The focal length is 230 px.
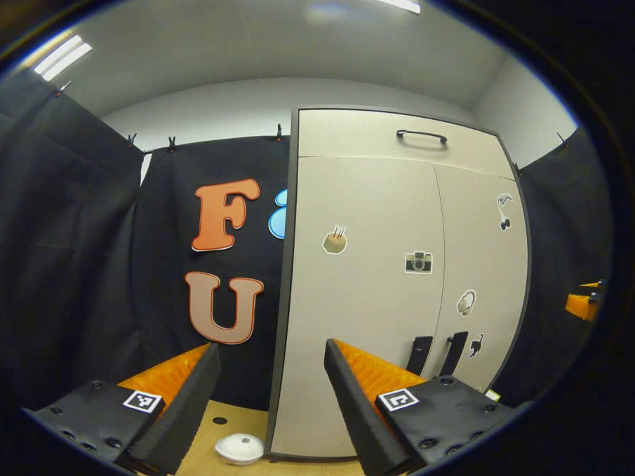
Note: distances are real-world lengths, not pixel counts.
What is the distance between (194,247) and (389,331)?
80.0 centimetres

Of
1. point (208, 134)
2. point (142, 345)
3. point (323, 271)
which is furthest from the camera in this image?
point (208, 134)

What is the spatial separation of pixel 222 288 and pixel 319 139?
0.692m

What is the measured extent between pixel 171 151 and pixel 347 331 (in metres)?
1.212

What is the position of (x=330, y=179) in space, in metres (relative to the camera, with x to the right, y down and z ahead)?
(0.029, -0.136, 0.450)

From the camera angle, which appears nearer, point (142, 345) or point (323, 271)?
point (323, 271)

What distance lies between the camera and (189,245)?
823 millimetres

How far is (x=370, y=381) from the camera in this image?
8.9cm

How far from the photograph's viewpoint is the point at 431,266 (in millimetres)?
425

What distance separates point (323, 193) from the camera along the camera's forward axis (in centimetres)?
44.5

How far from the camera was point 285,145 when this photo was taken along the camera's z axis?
1.002 metres

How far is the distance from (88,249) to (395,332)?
1006 millimetres

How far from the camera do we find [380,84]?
1501 mm

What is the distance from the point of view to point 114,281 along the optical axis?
1.964 feet

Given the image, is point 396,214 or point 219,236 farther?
point 219,236

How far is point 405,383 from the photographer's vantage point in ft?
0.272

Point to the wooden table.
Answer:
[237, 474]

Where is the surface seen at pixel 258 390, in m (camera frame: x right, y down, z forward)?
(-0.209, 0.741, 0.726)
